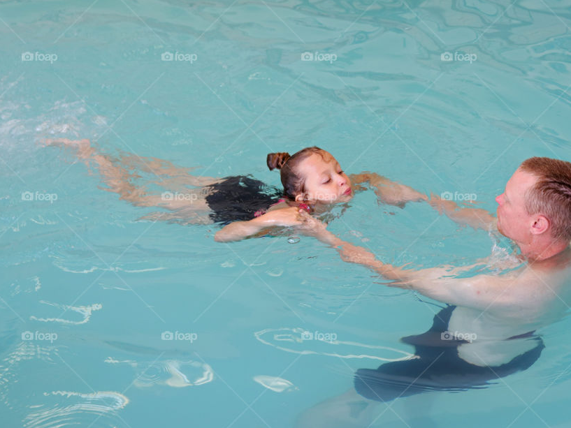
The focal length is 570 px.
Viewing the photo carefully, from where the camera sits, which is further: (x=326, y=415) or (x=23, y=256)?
(x=23, y=256)

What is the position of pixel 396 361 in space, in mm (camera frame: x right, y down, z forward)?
(604, 802, 3101)

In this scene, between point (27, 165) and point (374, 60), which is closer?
point (27, 165)

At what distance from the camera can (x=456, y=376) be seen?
295 cm

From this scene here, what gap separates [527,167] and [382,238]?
53.0 inches

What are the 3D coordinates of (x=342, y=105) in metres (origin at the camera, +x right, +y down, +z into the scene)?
(0.51, -0.97, 5.10)

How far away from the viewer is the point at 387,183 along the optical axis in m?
4.02

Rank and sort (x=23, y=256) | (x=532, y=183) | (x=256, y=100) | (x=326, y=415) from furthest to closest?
(x=256, y=100), (x=23, y=256), (x=326, y=415), (x=532, y=183)

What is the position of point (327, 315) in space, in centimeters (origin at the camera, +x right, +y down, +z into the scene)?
(25, 61, 341)

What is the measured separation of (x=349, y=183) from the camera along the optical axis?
3.81 meters

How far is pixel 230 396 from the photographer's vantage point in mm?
3097

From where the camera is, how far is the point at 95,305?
3448 mm

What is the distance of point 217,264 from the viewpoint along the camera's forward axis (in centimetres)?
373

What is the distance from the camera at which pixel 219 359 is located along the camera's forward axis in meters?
3.24

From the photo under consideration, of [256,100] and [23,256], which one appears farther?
[256,100]

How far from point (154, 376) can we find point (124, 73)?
316cm

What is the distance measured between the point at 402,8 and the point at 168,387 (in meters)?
5.24

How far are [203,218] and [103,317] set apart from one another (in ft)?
3.05

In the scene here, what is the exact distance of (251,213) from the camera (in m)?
3.78

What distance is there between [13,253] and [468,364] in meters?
2.86

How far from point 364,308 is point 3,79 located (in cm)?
382

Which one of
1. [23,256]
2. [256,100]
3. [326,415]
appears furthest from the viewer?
[256,100]

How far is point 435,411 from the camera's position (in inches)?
120
